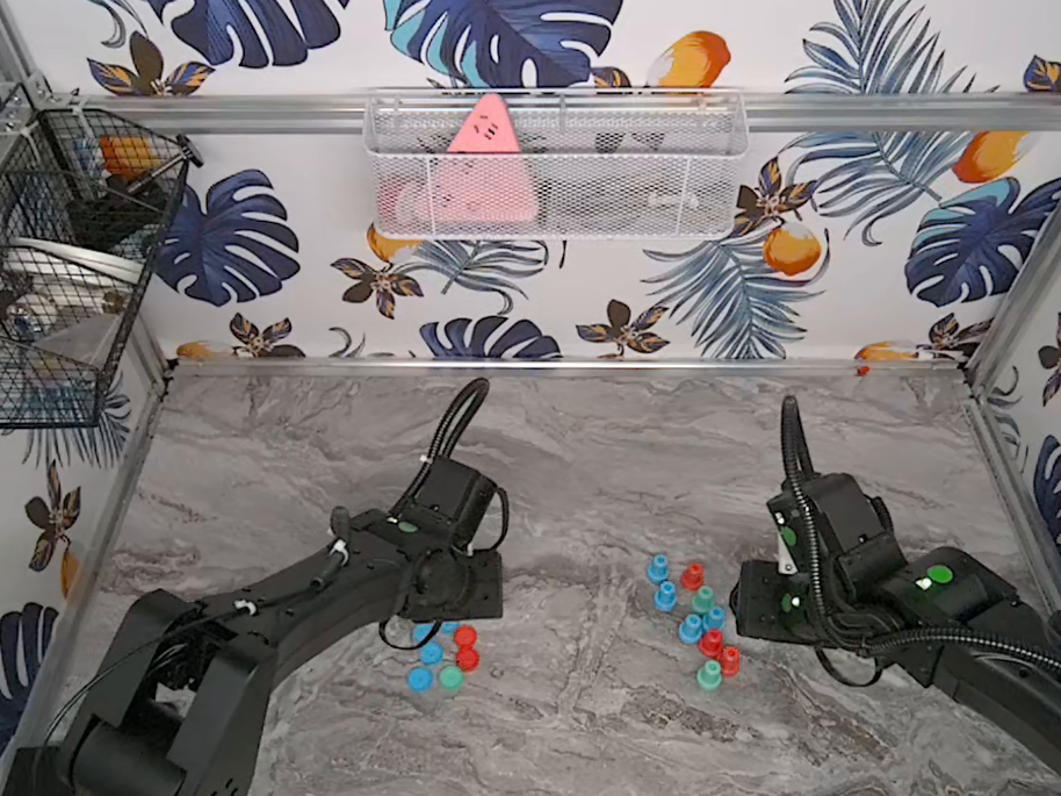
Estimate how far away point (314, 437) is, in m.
1.17
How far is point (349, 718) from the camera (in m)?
0.92
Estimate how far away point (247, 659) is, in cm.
48.6
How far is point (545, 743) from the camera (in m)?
0.90
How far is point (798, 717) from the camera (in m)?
0.92
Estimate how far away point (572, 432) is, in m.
1.17
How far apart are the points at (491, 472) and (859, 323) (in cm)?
57.5
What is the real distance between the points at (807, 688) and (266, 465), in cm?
71.7
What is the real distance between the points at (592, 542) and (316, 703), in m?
0.37
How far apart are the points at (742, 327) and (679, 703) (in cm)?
56.9
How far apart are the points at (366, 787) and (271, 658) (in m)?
0.44
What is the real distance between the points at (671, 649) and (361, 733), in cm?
34.9
